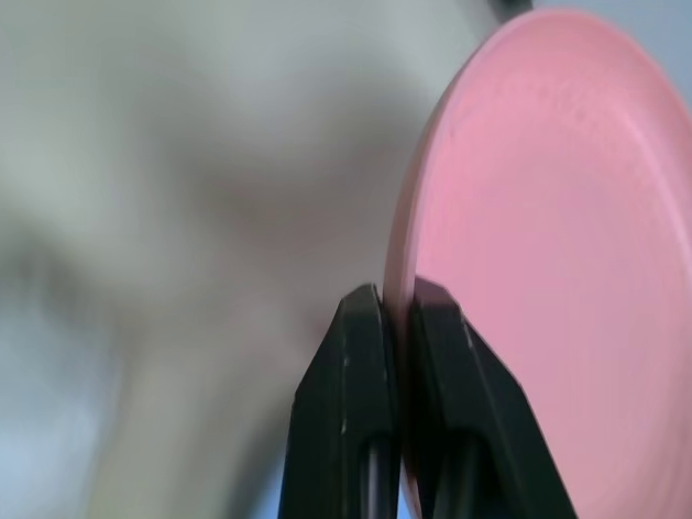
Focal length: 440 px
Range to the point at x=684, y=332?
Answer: 20.2 cm
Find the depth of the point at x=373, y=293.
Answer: 8.5 cm
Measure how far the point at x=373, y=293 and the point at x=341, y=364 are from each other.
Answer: 2.2 cm
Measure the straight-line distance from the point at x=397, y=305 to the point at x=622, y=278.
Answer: 15.2 cm
